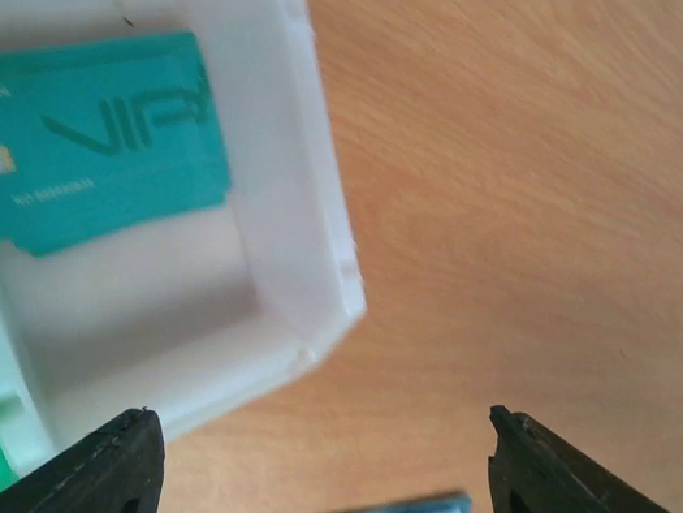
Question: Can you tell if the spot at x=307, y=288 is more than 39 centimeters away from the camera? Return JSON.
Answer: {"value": false}

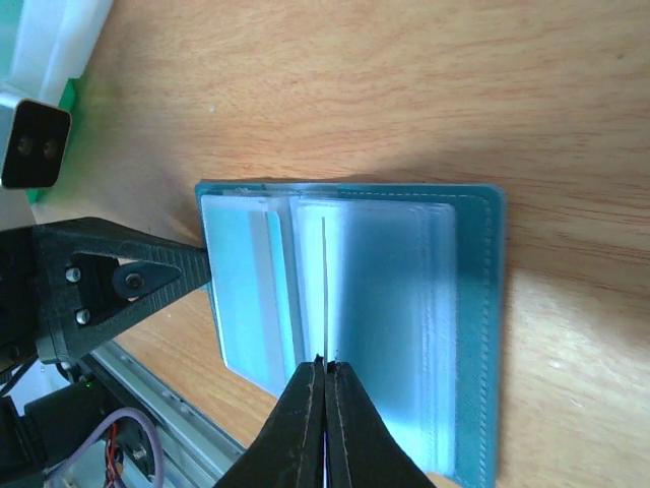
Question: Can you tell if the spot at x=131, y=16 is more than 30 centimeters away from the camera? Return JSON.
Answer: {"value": false}

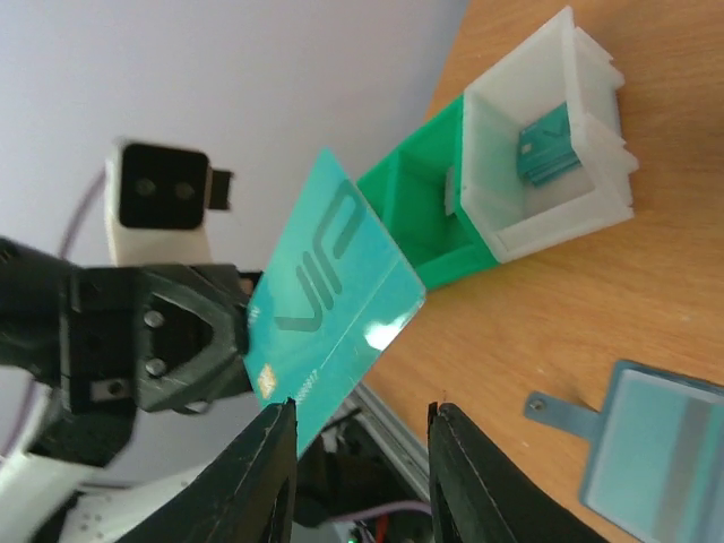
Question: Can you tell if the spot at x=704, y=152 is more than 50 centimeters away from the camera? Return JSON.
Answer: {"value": false}

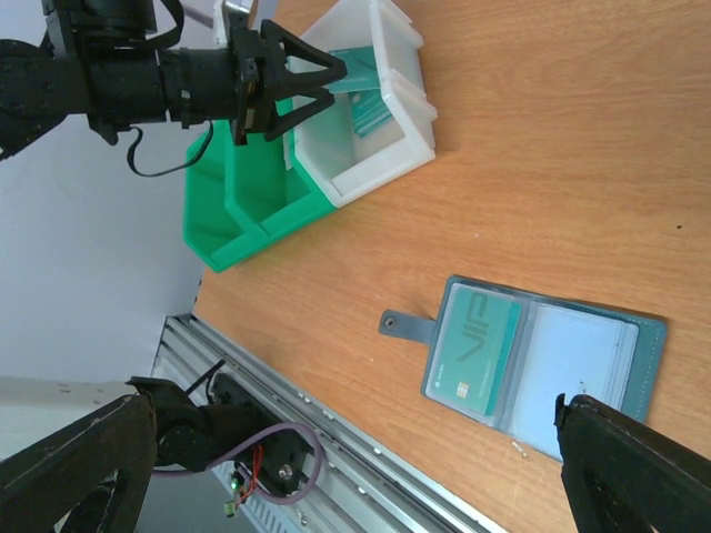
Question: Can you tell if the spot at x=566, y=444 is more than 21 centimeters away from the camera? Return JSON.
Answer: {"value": false}

